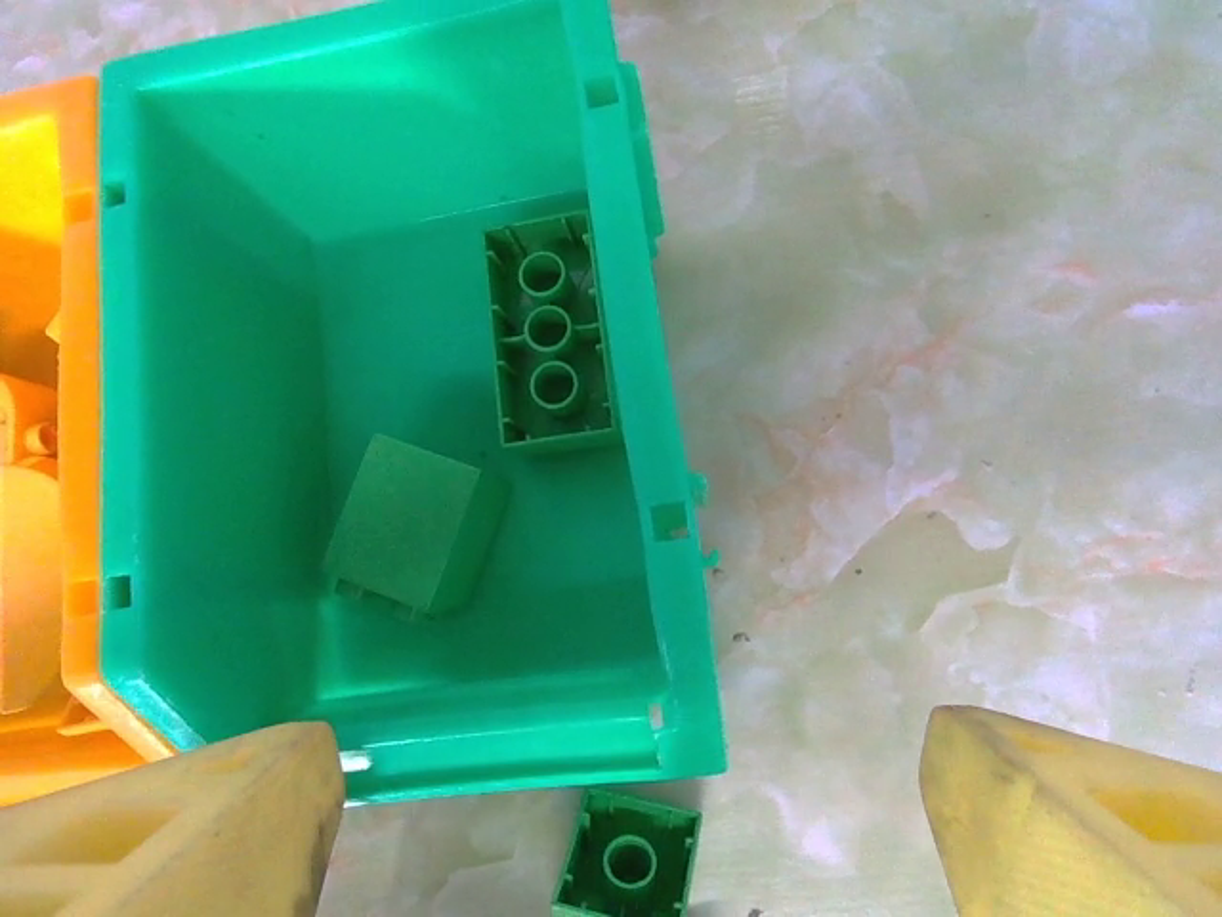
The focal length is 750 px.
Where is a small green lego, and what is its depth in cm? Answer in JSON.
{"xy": [631, 858], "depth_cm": 18.6}
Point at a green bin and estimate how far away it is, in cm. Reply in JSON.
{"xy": [638, 400], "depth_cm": 14.1}
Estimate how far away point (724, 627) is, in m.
0.207
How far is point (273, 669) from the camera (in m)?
0.187
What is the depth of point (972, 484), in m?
0.203
